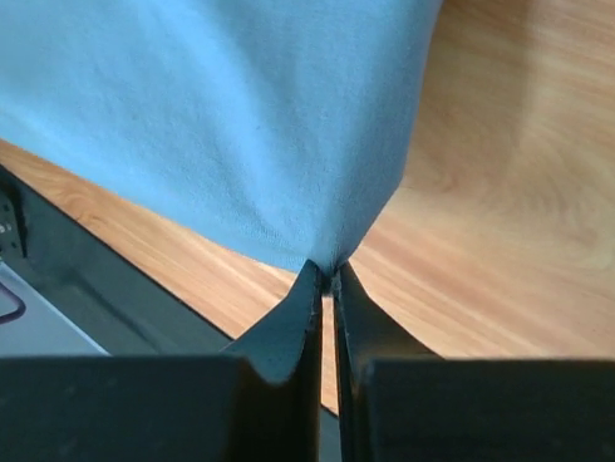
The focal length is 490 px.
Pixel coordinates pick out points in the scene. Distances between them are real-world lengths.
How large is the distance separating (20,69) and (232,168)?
125 millimetres

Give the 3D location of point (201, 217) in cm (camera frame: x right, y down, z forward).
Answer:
(-3.9, -0.5, 18.2)

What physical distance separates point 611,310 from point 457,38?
10.6cm

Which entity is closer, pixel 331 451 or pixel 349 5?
pixel 331 451

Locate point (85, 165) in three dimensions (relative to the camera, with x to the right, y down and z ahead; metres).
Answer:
(-0.093, -0.028, 0.207)

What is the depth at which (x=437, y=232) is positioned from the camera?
18.8 cm

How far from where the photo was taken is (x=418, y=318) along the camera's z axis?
0.699ft

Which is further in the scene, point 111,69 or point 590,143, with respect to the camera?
point 111,69

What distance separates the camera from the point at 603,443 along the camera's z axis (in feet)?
0.101

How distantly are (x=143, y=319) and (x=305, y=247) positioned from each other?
0.244m

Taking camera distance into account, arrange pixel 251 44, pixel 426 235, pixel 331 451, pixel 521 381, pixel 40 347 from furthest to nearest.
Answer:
pixel 40 347 > pixel 426 235 > pixel 251 44 > pixel 331 451 > pixel 521 381

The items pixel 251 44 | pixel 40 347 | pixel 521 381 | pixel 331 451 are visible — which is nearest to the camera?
pixel 521 381

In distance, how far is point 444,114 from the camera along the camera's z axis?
16.5cm

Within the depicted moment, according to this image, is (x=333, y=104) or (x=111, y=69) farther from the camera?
(x=111, y=69)

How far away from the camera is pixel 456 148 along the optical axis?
0.551 ft

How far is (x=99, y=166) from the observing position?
7.93 inches

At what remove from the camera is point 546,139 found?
149 mm

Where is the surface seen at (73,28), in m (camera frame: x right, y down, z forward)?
(-0.099, -0.086, 0.205)

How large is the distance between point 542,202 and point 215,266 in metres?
0.186

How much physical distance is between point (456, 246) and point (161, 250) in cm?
19.7

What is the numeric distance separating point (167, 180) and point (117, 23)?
0.069 m

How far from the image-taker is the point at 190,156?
179mm

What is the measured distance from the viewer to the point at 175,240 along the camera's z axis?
299mm
